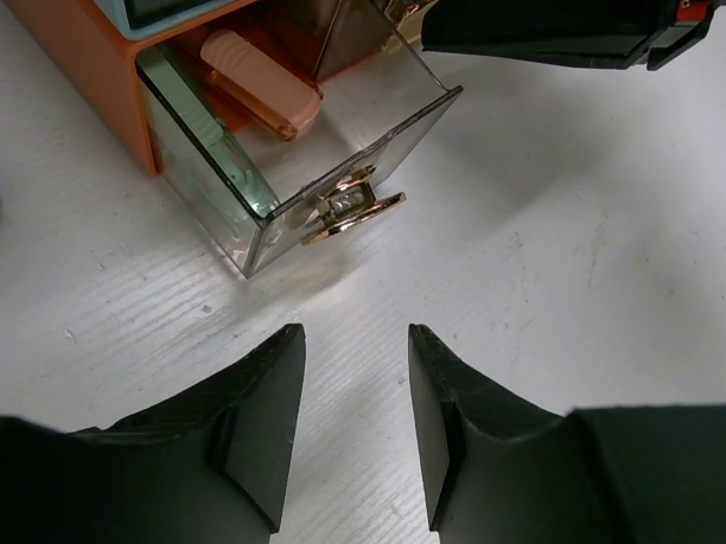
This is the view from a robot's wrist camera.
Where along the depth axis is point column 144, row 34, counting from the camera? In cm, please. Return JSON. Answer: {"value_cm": 11.2}
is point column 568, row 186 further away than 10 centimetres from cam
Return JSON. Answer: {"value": true}
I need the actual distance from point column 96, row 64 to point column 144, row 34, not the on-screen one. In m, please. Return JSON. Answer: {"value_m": 0.036}
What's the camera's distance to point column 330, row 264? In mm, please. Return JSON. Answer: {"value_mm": 195}
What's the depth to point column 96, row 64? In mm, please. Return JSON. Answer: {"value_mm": 137}
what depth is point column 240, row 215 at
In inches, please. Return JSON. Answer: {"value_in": 5.1}
